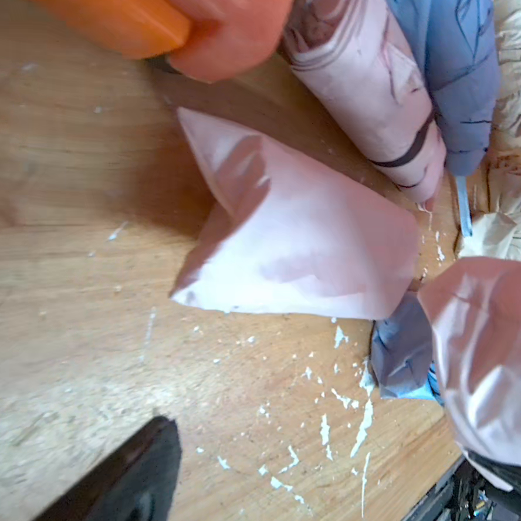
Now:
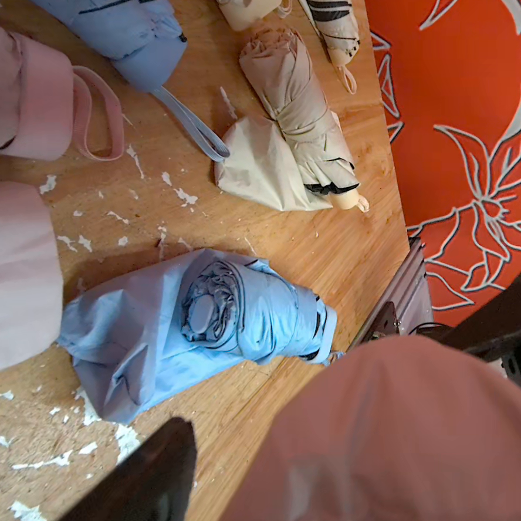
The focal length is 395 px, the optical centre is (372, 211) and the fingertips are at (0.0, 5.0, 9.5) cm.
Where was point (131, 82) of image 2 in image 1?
[449, 168]
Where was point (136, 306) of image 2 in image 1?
[428, 317]
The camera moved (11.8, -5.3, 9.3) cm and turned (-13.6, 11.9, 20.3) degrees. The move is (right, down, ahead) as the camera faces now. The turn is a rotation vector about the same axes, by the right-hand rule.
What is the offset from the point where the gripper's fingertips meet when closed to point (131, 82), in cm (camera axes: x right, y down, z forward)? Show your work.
In image 1: (449, 168)
Lens distortion: small
Without the rotation = (449, 168) rotated by (13.6, -11.9, -20.3) degrees = (332, 61)
Parallax in x = 332 − 131 = 201 px
Pixels from centre = 332 − 372 = -40 px
Depth = (focal length × move right − pixels from centre × move ahead) / parallax = (395 × 11.8 − (-40) × 9.3) / 201 = (4661 − (-372)) / 201 = 5033 / 201 = 25.0 cm
Right of the camera ≈ -15.3 cm
Down from the camera ≈ -7.7 cm
From the fingertips = (right, down, depth) − fingertips = (-15.3, -7.7, 25.0) − (0.0, 5.0, 9.5) = (-15.3, -12.7, 15.5) cm
Between the fingers? no
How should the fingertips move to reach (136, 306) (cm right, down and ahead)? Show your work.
In image 1: (428, 317)
Lens distortion: small
Without the rotation = (428, 317) rotated by (13.6, -11.9, -20.3) degrees = (362, 211)
Parallax in x = 362 − 136 = 226 px
Pixels from centre = 362 − 372 = -10 px
Depth = (focal length × move right − pixels from centre × move ahead) / parallax = (395 × 11.8 − (-10) × 9.3) / 226 = (4661 − (-93)) / 226 = 4754 / 226 = 21.0 cm
Right of the camera ≈ -12.6 cm
Down from the camera ≈ 4.7 cm
From the fingertips = (right, down, depth) − fingertips = (-12.6, 4.7, 21.0) − (0.0, 5.0, 9.5) = (-12.6, -0.3, 11.5) cm
Between the fingers? no
